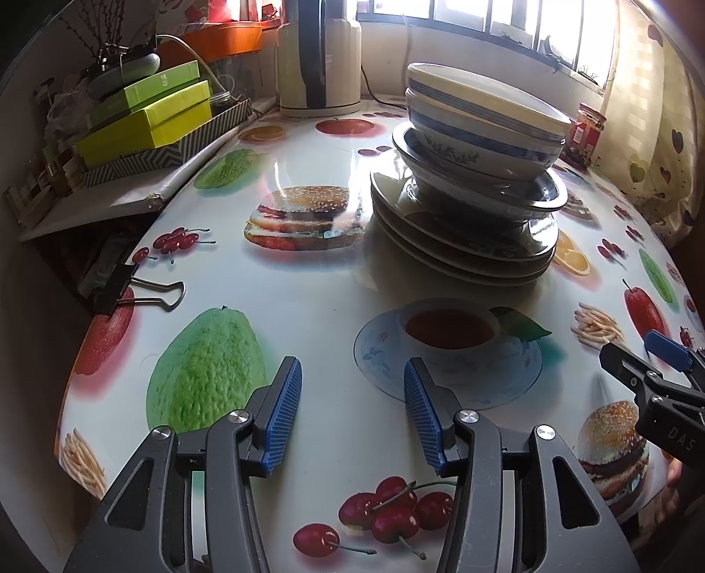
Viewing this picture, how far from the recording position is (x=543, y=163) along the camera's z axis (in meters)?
0.108

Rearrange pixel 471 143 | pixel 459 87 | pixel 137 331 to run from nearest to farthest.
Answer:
pixel 459 87 < pixel 471 143 < pixel 137 331

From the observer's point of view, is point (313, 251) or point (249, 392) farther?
point (313, 251)

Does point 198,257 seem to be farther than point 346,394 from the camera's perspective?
Yes

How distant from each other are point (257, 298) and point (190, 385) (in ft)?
0.211

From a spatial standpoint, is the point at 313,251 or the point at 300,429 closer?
the point at 300,429

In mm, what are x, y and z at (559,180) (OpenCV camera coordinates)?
(155, -86, 143)

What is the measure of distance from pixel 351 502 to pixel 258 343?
0.301ft

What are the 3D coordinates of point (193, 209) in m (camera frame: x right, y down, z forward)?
(-0.147, -0.081, 0.213)

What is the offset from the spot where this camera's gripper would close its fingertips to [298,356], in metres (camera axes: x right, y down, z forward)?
(-0.026, -0.004, 0.002)

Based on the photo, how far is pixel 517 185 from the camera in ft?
0.428

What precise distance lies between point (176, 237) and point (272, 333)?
0.135m

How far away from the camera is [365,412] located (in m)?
0.116

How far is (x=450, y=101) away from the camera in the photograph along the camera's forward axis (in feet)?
0.339

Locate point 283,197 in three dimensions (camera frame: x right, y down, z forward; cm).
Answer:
(-5.7, -8.4, 21.6)

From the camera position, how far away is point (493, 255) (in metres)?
0.131

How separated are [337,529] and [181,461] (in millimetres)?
70

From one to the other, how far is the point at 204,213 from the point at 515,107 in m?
0.240

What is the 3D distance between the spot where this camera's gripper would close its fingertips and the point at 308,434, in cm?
3.9

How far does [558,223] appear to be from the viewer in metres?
0.210

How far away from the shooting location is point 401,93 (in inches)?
20.26

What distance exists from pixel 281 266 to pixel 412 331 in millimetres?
90

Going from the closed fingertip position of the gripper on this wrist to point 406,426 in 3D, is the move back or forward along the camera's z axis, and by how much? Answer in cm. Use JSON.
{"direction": "back", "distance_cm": 1.9}

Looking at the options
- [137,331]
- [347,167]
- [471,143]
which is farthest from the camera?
[347,167]

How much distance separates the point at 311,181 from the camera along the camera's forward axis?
0.755 feet

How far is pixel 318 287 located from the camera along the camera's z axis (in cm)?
15.8

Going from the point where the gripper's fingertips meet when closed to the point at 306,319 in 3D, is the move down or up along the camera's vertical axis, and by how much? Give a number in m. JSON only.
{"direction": "up", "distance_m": 0.022}
